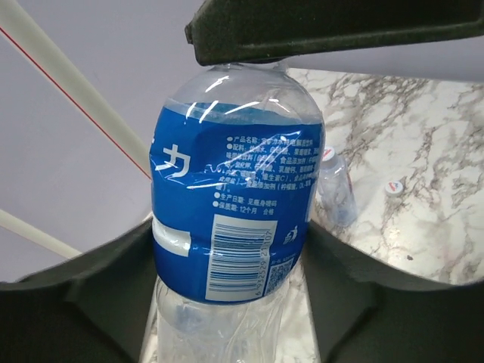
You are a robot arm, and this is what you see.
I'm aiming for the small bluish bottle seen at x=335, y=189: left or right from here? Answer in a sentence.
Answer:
Measured against the claw, the small bluish bottle seen at x=335, y=189 lies right.
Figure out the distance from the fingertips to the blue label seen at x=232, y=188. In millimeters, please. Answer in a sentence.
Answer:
Distance from the claw tips to the blue label seen at x=232, y=188 is estimated at 53 mm.
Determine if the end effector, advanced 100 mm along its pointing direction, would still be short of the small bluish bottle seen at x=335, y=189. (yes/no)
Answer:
yes
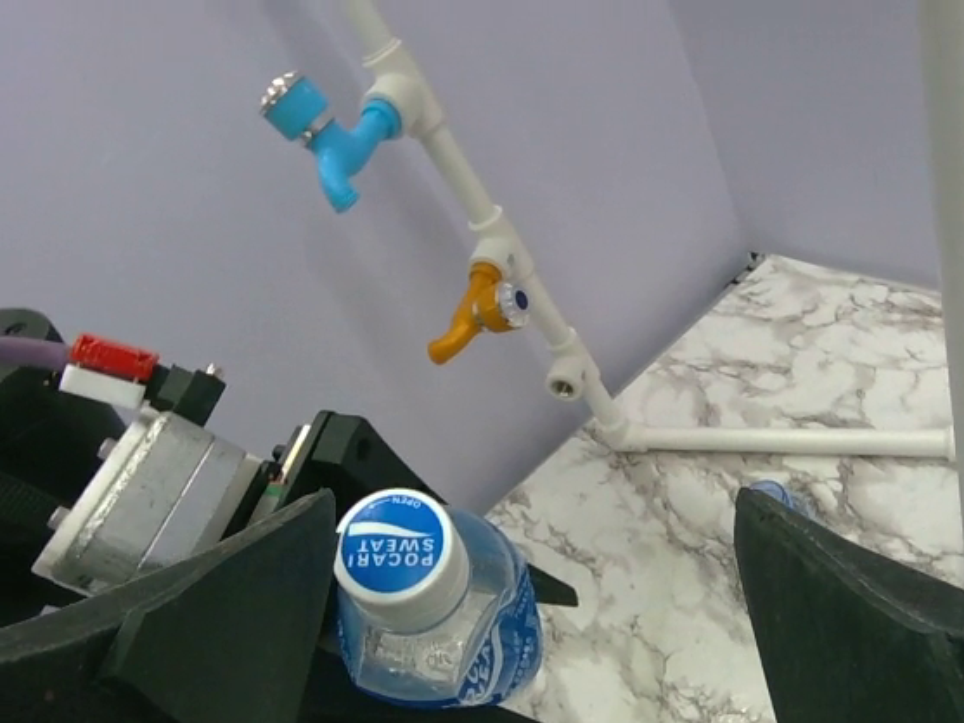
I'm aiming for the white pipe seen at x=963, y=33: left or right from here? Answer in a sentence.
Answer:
Measured against the claw, the white pipe seen at x=963, y=33 lies right.
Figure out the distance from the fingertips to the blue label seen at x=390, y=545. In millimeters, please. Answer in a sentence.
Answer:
Distance from the claw tips to the blue label seen at x=390, y=545 is estimated at 36 mm.
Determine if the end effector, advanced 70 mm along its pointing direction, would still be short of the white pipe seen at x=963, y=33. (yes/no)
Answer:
yes
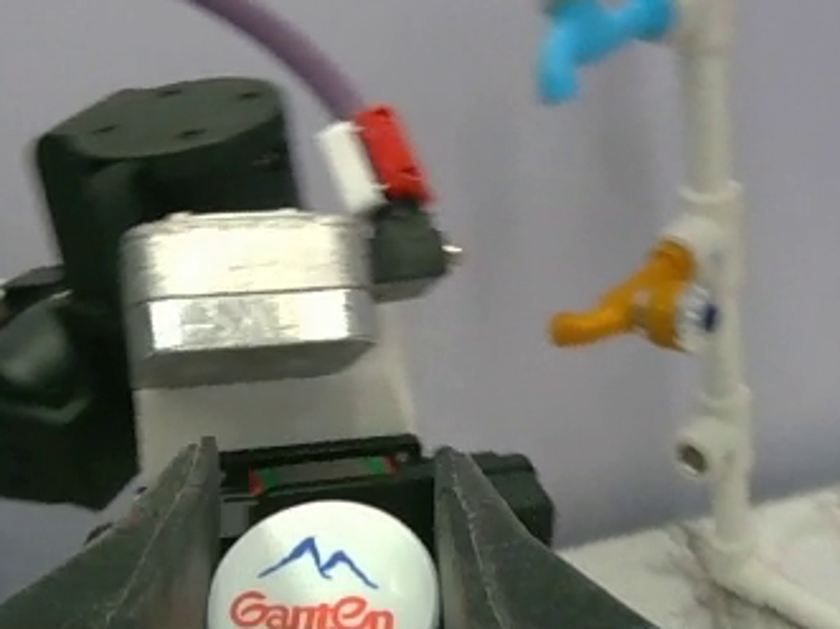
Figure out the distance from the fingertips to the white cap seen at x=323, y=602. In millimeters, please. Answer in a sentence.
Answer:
Distance from the claw tips to the white cap seen at x=323, y=602 is estimated at 32 mm.
